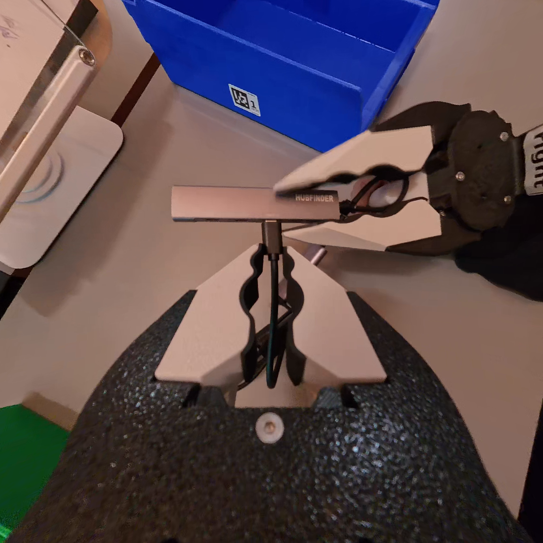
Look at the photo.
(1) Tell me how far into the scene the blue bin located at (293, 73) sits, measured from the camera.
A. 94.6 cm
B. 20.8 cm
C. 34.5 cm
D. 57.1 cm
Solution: B.
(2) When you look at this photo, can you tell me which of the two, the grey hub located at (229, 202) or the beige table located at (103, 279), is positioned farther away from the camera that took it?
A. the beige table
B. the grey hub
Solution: A.
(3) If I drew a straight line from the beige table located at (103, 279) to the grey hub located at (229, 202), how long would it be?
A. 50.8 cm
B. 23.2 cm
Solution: B.
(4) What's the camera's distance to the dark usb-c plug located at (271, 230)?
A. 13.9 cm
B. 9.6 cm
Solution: A.
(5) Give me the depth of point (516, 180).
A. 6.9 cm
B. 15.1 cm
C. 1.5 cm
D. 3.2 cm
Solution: B.
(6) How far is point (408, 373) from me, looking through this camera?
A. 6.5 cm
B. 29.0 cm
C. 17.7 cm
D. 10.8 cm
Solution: A.
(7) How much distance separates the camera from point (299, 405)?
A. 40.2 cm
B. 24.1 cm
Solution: B.
